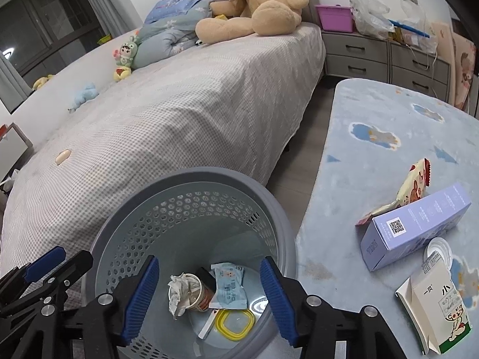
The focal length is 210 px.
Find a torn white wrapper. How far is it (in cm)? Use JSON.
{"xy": [184, 291], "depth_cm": 35.1}
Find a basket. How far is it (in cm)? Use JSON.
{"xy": [203, 216], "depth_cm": 34.0}
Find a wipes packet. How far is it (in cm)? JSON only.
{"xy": [229, 295], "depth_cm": 37.3}
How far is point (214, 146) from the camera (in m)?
0.451
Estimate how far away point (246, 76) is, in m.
0.464
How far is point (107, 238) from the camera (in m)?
0.279
